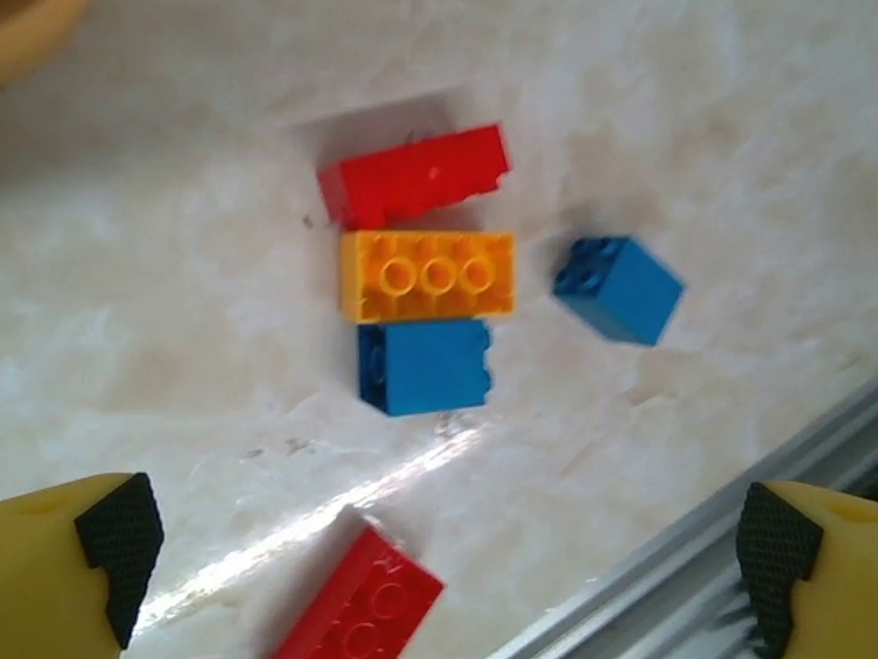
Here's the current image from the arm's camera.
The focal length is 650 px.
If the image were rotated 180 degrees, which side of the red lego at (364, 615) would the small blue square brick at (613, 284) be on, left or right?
Left.
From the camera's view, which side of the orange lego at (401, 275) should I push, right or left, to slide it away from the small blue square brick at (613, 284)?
Right.
